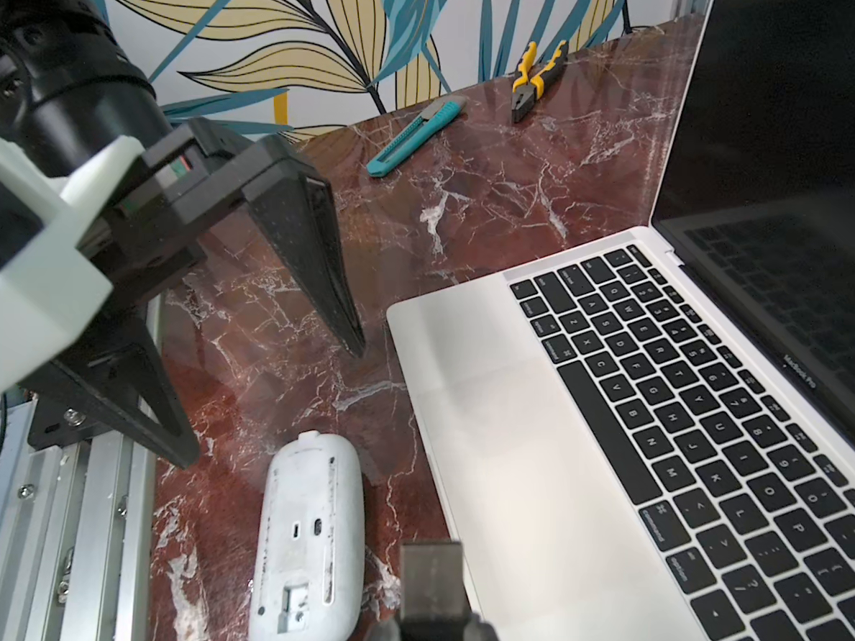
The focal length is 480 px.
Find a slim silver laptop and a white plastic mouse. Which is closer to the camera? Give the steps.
Slim silver laptop: at (774, 420), depth ≈ 26.2 cm
White plastic mouse: at (308, 564), depth ≈ 23.6 cm
Depths: 23.6 < 26.2
Closer to the camera: white plastic mouse
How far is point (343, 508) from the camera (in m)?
0.251
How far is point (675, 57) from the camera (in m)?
0.566
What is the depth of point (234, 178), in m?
0.171
